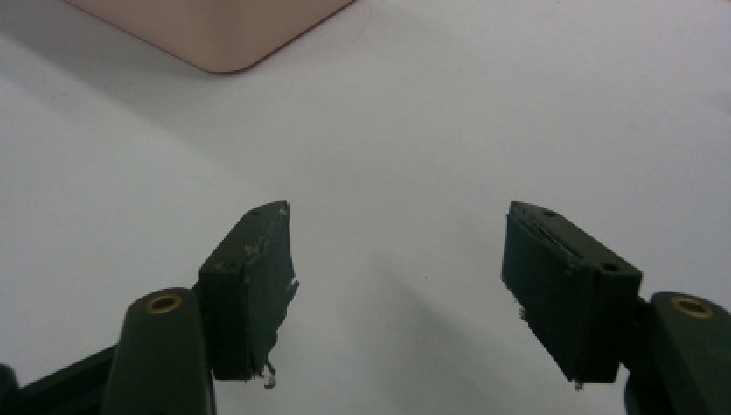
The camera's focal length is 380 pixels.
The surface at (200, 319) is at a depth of 61 millimeters.
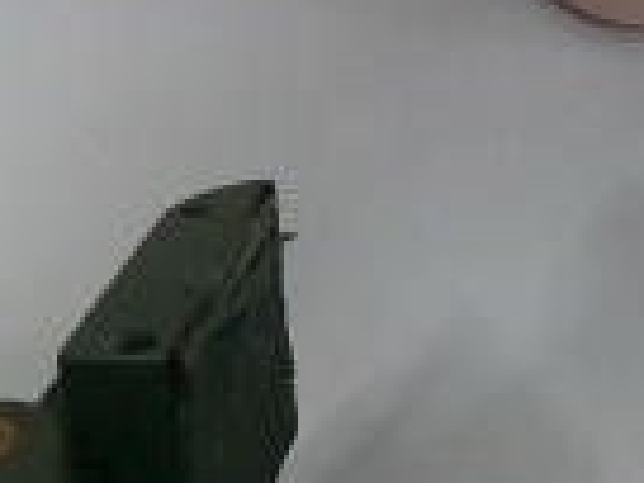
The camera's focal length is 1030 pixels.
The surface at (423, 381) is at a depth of 133 millimeters.
